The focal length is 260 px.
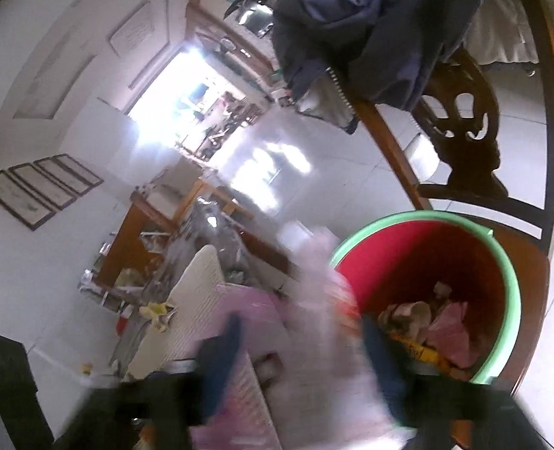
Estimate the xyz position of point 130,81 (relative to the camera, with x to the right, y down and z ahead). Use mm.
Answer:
(-2571, -2540, 3521)

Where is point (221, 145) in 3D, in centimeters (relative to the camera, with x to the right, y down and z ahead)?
(-117.6, -167.4, 525.2)

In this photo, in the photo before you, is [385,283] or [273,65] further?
[273,65]

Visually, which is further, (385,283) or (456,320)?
(385,283)

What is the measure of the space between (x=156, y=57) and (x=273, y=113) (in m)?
2.561

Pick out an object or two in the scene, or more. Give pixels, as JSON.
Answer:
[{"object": "blurred white wrapper", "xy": [334, 349]}]

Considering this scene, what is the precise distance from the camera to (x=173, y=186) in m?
3.370

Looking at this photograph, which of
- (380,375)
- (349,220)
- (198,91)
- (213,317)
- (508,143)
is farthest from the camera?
(198,91)

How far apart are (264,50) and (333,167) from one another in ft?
8.532

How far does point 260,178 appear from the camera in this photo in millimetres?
2792

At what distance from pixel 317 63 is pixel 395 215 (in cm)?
30.2

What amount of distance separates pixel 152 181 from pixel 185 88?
7.550ft

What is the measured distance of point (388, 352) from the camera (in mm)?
79

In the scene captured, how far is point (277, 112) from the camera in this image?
12.933 feet

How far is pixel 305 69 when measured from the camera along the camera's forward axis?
0.417 m

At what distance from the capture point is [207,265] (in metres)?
0.462

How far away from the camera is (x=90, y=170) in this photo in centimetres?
277.9

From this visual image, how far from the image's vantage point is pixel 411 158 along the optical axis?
20.69 inches
